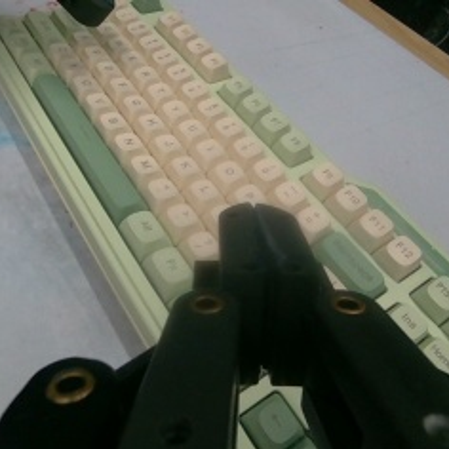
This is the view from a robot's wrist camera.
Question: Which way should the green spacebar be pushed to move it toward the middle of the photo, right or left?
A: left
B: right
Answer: B

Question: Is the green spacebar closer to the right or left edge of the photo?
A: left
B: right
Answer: A

